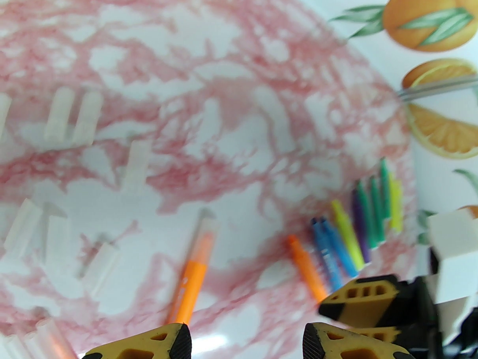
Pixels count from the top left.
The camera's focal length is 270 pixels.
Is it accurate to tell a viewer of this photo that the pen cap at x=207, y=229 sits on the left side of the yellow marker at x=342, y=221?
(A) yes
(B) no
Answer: (A) yes
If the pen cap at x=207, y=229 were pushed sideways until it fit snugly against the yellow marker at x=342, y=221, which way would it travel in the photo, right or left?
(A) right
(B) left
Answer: (A) right
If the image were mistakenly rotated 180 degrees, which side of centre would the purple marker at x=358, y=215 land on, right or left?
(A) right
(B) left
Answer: (B) left
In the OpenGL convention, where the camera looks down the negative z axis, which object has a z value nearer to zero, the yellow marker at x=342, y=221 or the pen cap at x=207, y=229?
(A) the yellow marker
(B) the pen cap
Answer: (B) the pen cap
